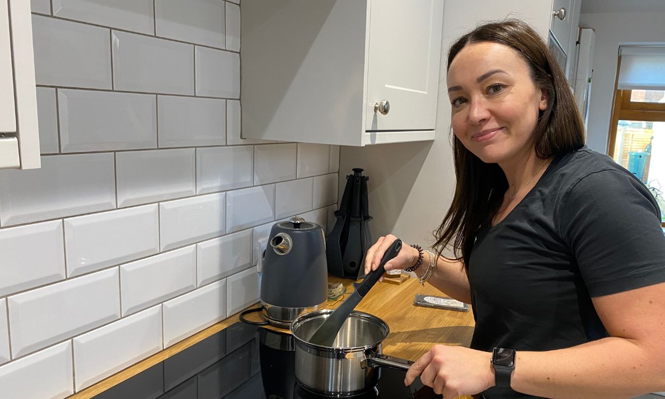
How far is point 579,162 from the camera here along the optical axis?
862mm

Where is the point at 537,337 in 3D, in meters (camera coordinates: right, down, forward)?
(0.37, 0.25, 0.90)

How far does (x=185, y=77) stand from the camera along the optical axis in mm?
1118

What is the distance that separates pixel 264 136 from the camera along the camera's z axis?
1.28m

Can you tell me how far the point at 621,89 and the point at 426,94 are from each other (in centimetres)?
266

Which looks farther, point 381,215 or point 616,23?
point 616,23

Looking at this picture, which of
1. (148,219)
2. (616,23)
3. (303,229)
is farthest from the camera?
(616,23)

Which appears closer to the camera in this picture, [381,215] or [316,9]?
[316,9]

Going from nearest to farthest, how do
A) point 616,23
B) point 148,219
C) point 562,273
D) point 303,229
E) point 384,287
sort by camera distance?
point 562,273 < point 148,219 < point 303,229 < point 384,287 < point 616,23

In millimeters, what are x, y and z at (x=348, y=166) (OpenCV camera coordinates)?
(60, -123, 1812)

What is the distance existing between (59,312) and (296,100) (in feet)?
2.28

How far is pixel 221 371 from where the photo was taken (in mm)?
1094

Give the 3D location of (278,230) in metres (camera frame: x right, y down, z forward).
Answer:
(-0.14, 0.08, 1.27)

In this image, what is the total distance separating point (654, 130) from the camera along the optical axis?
3604mm

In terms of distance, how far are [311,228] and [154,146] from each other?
44cm

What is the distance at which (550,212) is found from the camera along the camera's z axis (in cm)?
85

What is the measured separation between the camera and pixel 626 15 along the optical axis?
3.29m

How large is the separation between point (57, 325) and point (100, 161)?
1.04 ft

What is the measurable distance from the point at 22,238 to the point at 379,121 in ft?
2.60

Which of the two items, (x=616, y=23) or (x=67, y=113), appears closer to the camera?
(x=67, y=113)

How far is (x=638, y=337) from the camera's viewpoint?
72cm

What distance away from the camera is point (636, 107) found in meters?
3.57

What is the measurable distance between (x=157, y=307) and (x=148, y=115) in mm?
433
